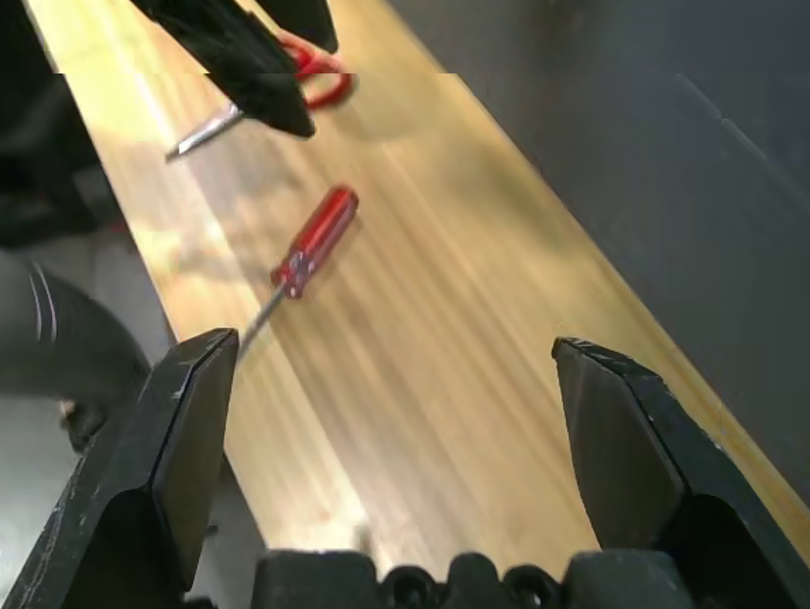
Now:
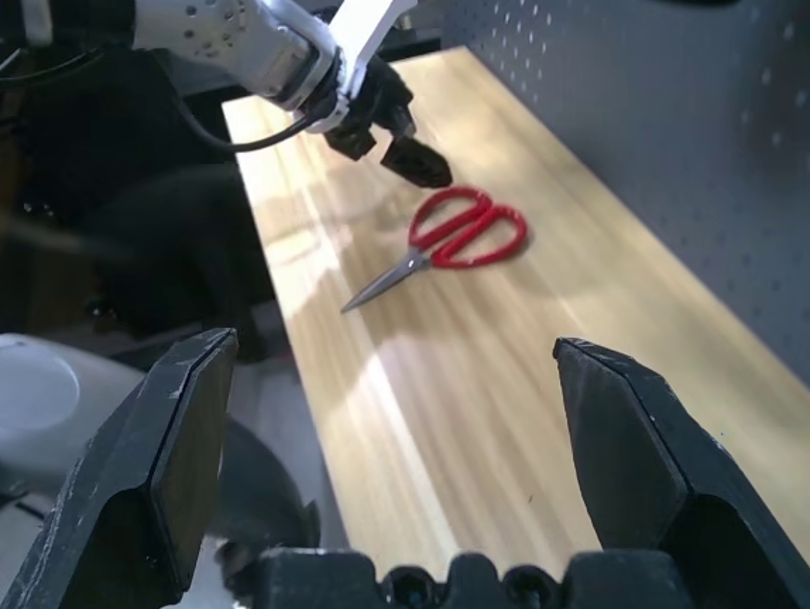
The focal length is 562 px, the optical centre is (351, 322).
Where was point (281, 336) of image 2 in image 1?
[112, 209]
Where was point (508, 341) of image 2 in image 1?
[332, 179]
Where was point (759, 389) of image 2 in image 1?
[536, 212]
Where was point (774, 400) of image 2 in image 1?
[546, 220]
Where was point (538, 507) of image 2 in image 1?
[360, 320]
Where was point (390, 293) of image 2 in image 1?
[216, 136]
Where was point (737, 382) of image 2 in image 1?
[520, 207]
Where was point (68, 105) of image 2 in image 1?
out of view
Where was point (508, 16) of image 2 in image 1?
out of view
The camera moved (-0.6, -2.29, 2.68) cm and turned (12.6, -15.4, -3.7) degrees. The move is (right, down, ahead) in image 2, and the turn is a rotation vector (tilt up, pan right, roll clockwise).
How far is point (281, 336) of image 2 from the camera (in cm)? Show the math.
Match in image 1: (112, 209)
Lens distortion: small
With the camera's turn undone = (112, 209) rotated by (-12.6, 15.4, 3.7) degrees = (282, 329)
Parallax in y = 329 − 336 = -7 px, too small to triangulate
Depth ≈ 116.0 cm
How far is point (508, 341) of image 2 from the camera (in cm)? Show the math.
Match in image 1: (332, 179)
Lens distortion: small
With the camera's turn undone = (332, 179) rotated by (-12.6, 15.4, 3.7) degrees = (490, 308)
Parallax in y = 308 − 341 = -33 px
Pixels from centre = 308 − 322 = -14 px
Depth = (focal length × move down − pixels from centre × move ahead) ÷ parallax = (562 × (-2.29) − (-14) × 2.68) ÷ (-33) = (-1286.98 − (-37.52)) ÷ (-33) = -1249.46 ÷ (-33) = 37.9 cm
